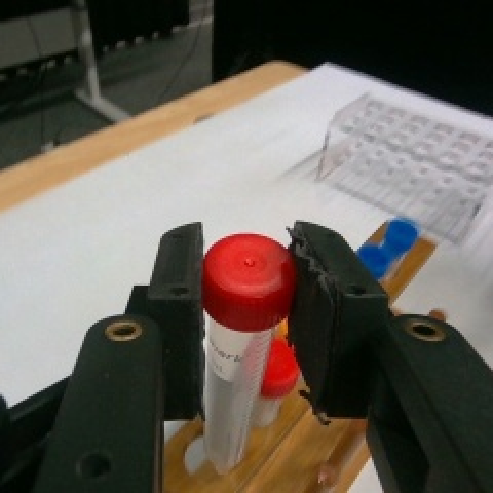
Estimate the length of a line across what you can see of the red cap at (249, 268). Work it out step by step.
Real size ≈ 2.0 cm
Edges: (249, 235), (249, 331)
Size in the image = 331 − 235 = 96 px
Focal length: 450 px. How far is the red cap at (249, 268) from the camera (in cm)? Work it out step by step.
Distance from the camera = focal length × real size / size in the image = 450 × 2.0 / 96 = 9.4 cm
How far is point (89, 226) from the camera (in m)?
0.42
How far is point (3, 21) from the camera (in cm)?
160.0
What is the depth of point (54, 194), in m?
0.46
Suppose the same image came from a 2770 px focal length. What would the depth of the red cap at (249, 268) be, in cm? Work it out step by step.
Distance from the camera = focal length × real size / size in the image = 2770 × 2.0 / 96 = 57.7 cm
